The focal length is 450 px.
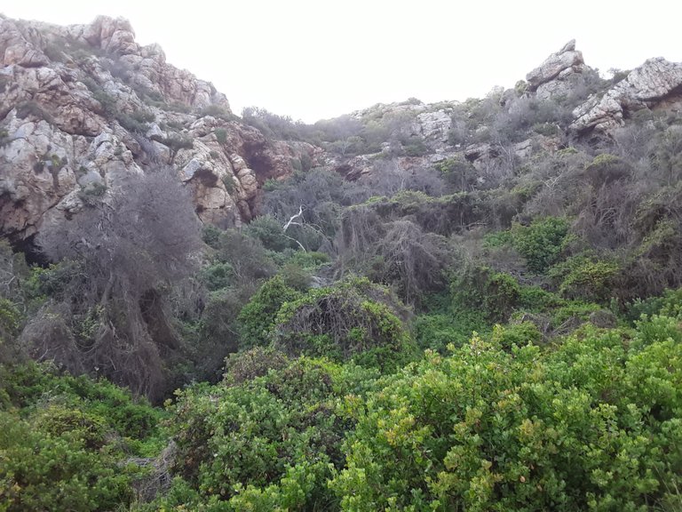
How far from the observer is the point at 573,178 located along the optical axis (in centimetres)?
1486

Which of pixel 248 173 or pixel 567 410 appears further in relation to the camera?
pixel 248 173

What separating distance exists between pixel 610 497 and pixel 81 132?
896 inches

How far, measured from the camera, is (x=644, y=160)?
1421 centimetres

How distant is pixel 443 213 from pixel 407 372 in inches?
552

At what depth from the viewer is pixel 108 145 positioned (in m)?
19.6

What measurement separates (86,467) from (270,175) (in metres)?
25.6

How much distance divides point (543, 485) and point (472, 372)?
86cm

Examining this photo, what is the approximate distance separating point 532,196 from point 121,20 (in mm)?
30081

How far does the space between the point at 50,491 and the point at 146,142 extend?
21.1 metres

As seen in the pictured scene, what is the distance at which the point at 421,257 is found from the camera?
45.4 feet

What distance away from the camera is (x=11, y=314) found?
792cm

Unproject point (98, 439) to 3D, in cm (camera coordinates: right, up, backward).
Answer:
(-295, -222, -542)

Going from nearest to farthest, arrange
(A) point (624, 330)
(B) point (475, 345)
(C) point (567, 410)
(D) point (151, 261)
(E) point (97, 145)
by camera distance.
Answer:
(C) point (567, 410)
(B) point (475, 345)
(A) point (624, 330)
(D) point (151, 261)
(E) point (97, 145)

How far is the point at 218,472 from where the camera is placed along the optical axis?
3.94 m

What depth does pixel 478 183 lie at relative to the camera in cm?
2336

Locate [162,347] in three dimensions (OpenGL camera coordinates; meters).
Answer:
(-4.46, -2.28, -11.20)

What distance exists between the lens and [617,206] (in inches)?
474

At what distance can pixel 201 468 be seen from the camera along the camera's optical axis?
3.99 meters

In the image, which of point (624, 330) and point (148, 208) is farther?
point (148, 208)

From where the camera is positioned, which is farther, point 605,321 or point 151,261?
point 151,261

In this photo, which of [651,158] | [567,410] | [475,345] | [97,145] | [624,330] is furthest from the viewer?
[97,145]

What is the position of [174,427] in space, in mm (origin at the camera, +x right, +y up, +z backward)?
(-1787, -1834, -4797)
